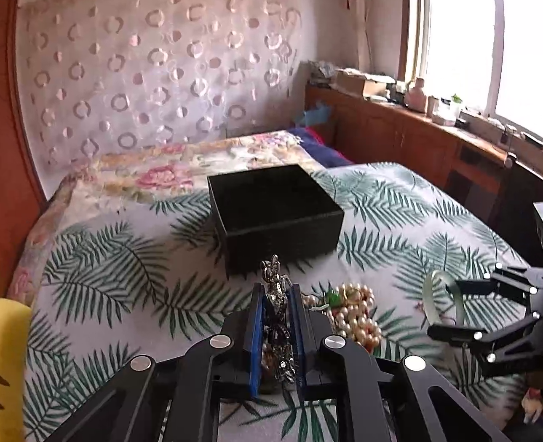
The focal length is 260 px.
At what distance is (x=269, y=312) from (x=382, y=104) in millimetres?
1759

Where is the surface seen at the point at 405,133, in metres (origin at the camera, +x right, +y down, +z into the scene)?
(0.812, -0.538, 1.366)

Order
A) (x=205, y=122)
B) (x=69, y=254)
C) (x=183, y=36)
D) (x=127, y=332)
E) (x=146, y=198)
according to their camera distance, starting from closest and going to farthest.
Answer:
(x=127, y=332) < (x=69, y=254) < (x=146, y=198) < (x=183, y=36) < (x=205, y=122)

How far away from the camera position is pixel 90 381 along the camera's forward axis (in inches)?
6.04

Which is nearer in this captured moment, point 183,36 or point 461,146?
point 461,146

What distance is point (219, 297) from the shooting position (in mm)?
244

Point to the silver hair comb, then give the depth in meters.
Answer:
(275, 311), 0.111 meters

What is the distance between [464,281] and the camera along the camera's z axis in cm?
21.2

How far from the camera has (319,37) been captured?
1.907 m

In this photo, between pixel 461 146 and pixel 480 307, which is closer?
pixel 480 307

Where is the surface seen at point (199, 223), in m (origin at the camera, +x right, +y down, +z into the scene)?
(-0.096, 0.003, 0.340)

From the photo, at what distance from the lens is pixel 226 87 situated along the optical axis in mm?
1897

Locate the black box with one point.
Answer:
(277,210)

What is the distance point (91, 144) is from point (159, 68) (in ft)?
2.645

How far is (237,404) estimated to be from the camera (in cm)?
16.0

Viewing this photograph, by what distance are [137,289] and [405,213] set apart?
1.264 ft

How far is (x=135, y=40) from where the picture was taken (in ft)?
4.488

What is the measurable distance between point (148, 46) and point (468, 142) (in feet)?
7.093

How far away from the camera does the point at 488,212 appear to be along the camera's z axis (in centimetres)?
102.1
